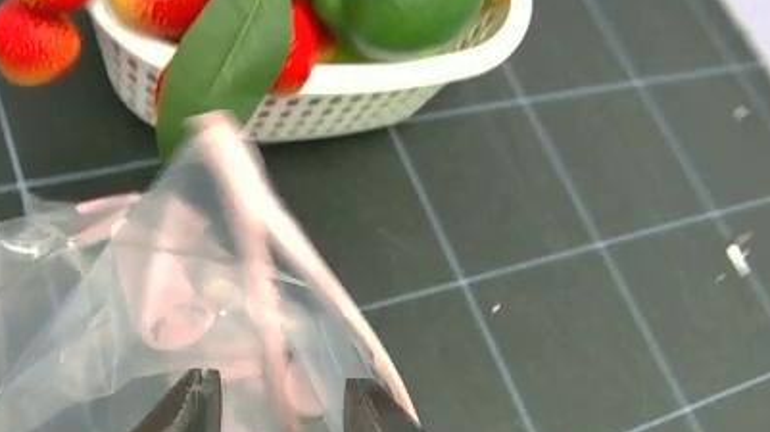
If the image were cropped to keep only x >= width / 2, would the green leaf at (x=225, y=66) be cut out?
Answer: yes
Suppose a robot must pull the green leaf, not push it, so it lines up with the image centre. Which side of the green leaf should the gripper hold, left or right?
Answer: right
